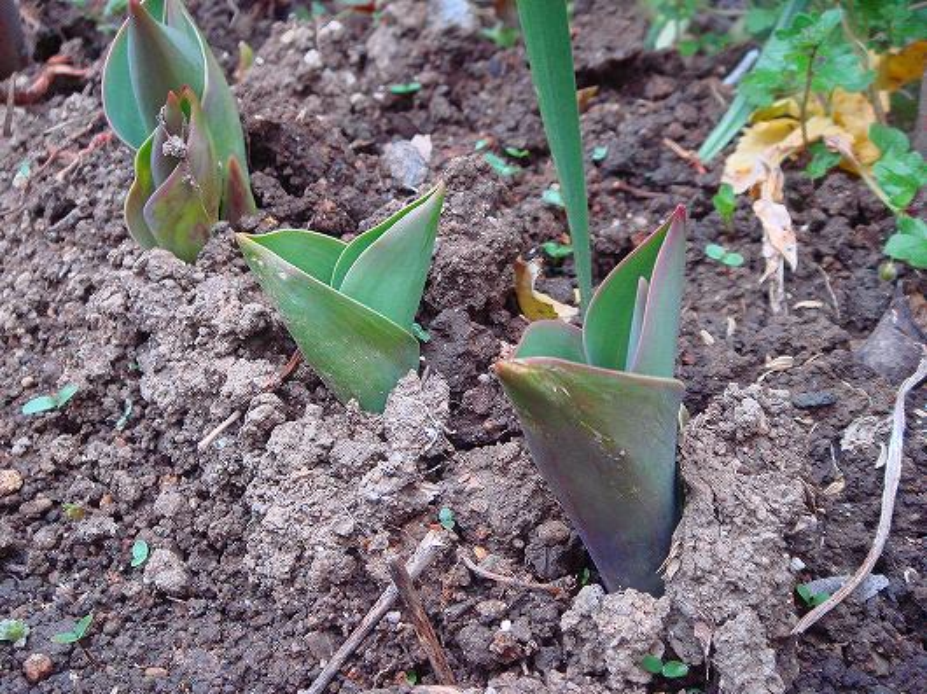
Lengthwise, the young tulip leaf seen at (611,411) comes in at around 90 millimeters.
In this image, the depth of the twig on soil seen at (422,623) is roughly 414 millimeters.
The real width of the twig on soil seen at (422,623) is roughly 4 millimeters.
